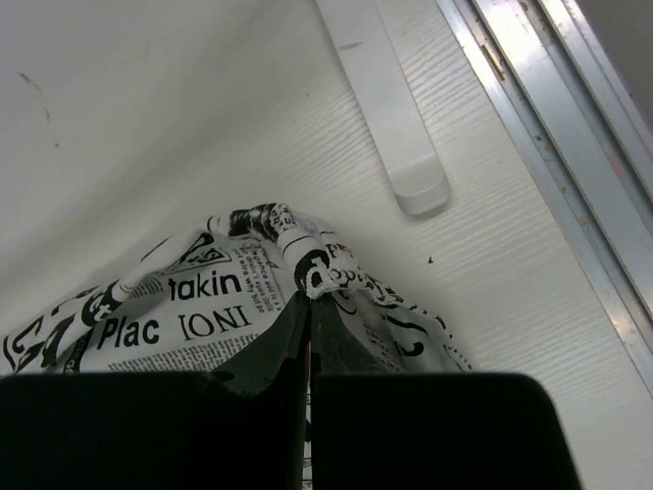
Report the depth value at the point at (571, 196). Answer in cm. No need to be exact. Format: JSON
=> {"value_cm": 23}
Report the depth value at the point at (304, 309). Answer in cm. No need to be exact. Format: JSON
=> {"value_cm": 12}
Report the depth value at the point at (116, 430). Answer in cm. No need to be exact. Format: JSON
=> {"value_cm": 3}
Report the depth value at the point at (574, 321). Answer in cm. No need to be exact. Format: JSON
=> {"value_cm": 23}
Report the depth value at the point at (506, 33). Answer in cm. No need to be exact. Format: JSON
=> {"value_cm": 23}
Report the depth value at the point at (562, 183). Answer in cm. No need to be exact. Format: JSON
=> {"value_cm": 23}
